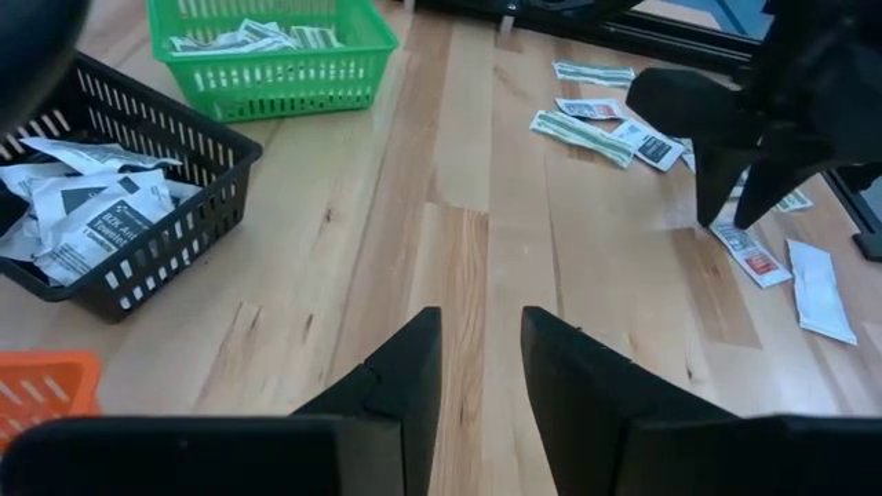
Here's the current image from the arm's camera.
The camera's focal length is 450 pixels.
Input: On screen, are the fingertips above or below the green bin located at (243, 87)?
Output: below
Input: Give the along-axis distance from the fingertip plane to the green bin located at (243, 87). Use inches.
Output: 8.7 inches
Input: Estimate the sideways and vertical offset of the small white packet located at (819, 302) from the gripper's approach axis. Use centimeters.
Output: 25.3 centimeters to the right; 8.4 centimeters down
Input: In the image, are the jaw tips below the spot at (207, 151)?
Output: yes
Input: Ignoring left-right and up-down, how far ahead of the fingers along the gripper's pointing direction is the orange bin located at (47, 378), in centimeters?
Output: 3.0 centimeters
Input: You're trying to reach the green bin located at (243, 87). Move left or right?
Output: left
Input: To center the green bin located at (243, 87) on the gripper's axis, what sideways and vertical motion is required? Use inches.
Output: 5.7 inches to the left; 2.3 inches up
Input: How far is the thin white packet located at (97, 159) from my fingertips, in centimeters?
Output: 23.8 centimeters
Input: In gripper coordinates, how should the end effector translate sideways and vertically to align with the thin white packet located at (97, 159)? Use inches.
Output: 7.6 inches to the left; 0.9 inches up
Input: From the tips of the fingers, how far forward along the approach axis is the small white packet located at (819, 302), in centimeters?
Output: 18.4 centimeters
